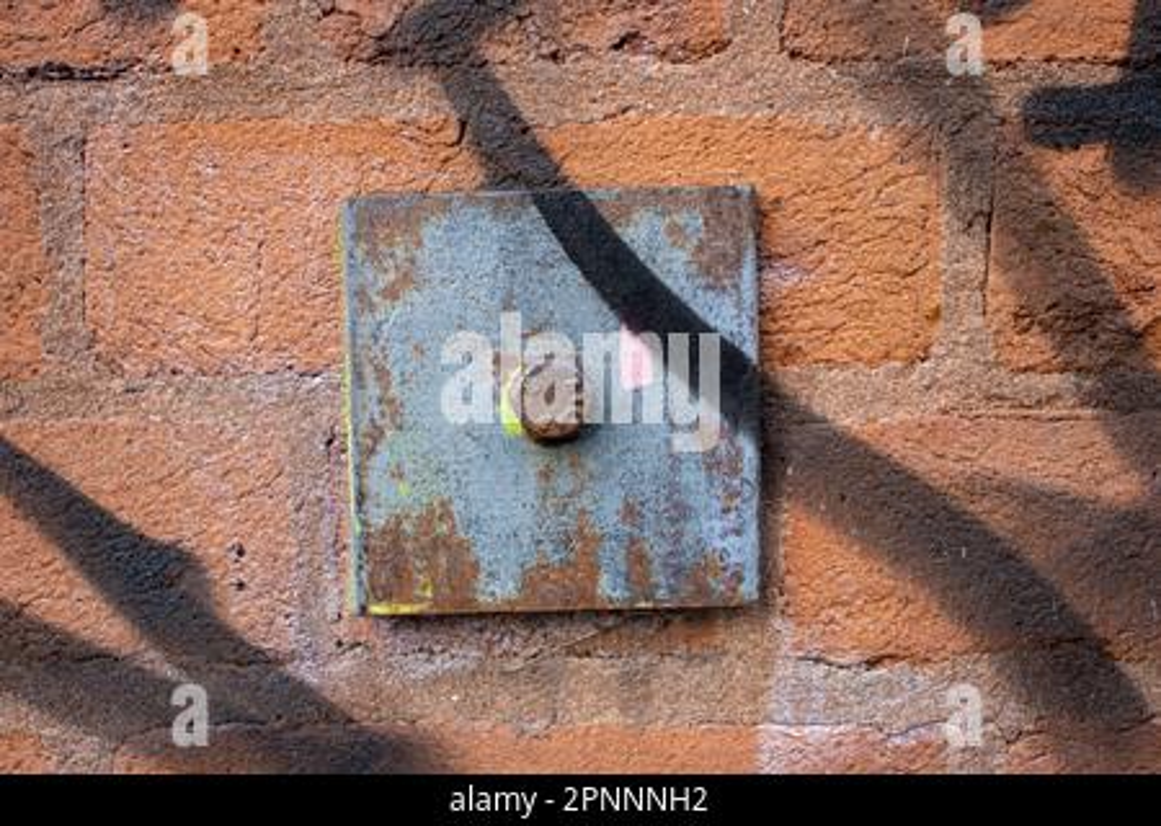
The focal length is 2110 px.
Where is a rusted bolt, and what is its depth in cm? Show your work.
Position in the image: (550, 401)
Endpoints: (548, 362), (553, 442)
Apparent size = √((553 − 548)² + (442 − 362)²) = 80 px
Physical size ≈ 2.0 cm
Depth = focal length × physical size ÷ apparent size = 2110 × 2.0 ÷ 80 = 52.8 cm
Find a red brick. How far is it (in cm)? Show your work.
Position in the image: (279, 197)
Endpoints: (86, 236), (937, 220)
Apparent size = √((937 − 86)² + (236 − 220)²) = 851 px
Physical size ≈ 21.6 cm
Depth = focal length × physical size ÷ apparent size = 2110 × 21.6 ÷ 851 = 53.6 cm
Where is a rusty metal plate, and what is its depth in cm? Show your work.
Position in the image: (486, 460)
Endpoints: (522, 197), (574, 605)
Apparent size = √((574 − 522)² + (605 − 197)²) = 411 px
Physical size ≈ 10.3 cm
Depth = focal length × physical size ÷ apparent size = 2110 × 10.3 ÷ 411 = 52.9 cm
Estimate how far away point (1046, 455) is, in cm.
53.7
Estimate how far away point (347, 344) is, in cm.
53.1
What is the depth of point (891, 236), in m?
0.535
